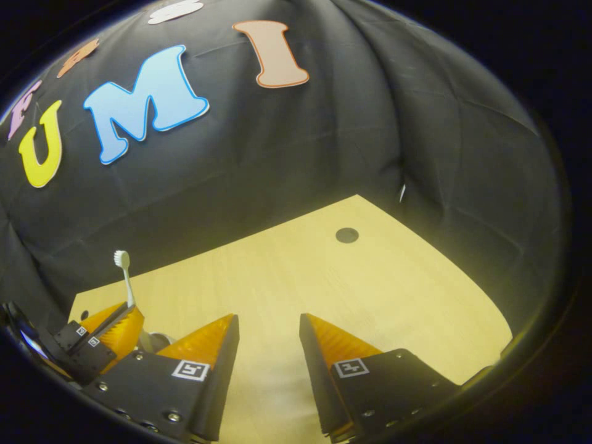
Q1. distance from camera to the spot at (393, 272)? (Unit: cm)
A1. 35.2 cm

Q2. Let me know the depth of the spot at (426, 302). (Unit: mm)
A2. 280 mm

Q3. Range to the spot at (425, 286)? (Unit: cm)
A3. 30.7 cm

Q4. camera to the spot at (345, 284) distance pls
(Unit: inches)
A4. 13.8 in

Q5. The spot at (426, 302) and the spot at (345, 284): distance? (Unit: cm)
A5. 16.4 cm

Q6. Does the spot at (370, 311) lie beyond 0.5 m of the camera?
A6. no

